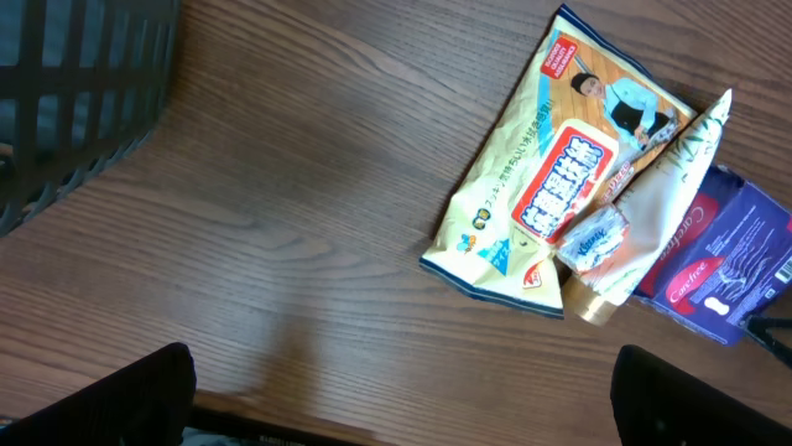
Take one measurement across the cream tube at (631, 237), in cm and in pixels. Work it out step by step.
Physical size: about 19.1 cm
Endpoints: (569, 309), (721, 135)
Size in pixels = sqrt((721 - 569)^2 + (309 - 135)^2) = 231 px
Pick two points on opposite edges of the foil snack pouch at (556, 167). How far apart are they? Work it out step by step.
Physical size: about 23.4 cm
Endpoints: (473, 296), (629, 58)
Size in pixels = sqrt((629 - 473)^2 + (296 - 58)^2) = 285 px
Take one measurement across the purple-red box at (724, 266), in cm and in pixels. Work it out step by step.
Physical size: about 13.0 cm
Endpoints: (688, 326), (767, 196)
Size in pixels = sqrt((767 - 688)^2 + (326 - 196)^2) = 152 px
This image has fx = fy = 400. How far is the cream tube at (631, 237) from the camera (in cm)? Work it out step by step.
Depth = focal length * physical size / size in pixels = 400 * 19.1 / 231 = 33.1 cm
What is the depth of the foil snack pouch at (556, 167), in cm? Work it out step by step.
Depth = focal length * physical size / size in pixels = 400 * 23.4 / 285 = 32.8 cm
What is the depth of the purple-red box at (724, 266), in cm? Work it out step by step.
Depth = focal length * physical size / size in pixels = 400 * 13.0 / 152 = 34.2 cm
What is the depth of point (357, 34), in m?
0.299
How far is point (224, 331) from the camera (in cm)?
36.7
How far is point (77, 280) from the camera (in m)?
0.337
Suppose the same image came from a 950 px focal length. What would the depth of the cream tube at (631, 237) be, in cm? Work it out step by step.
Depth = focal length * physical size / size in pixels = 950 * 19.1 / 231 = 78.5 cm
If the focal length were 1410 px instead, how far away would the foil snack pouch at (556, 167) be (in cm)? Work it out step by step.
Depth = focal length * physical size / size in pixels = 1410 * 23.4 / 285 = 115.8 cm
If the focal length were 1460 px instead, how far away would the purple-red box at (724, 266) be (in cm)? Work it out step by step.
Depth = focal length * physical size / size in pixels = 1460 * 13.0 / 152 = 124.9 cm
